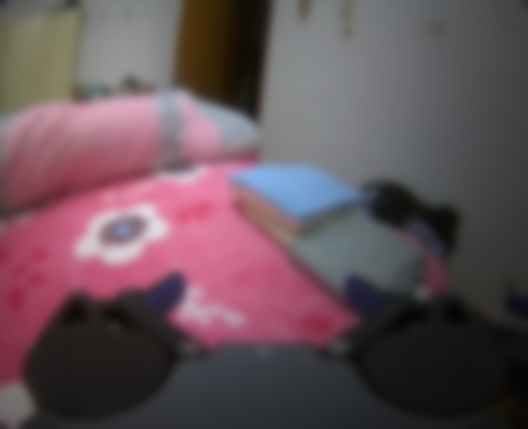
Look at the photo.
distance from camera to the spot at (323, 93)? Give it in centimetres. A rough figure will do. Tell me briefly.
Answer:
Looks like 143 cm.
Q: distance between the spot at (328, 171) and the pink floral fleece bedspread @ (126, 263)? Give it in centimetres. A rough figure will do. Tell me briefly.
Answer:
The distance is about 139 cm.
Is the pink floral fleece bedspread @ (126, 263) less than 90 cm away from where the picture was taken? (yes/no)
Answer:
Yes.
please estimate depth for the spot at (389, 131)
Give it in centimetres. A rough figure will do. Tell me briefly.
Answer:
115 cm.
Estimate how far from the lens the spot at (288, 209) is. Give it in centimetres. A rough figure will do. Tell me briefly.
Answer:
Close to 48 cm.
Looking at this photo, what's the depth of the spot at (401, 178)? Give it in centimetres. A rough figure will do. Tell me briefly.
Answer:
115 cm, roughly.
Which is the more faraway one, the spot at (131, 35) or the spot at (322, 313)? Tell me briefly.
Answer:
The spot at (131, 35).
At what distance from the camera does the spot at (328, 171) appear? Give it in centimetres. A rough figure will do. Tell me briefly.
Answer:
Roughly 158 cm.
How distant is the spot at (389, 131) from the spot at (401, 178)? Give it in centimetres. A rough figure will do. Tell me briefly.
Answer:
About 26 cm.
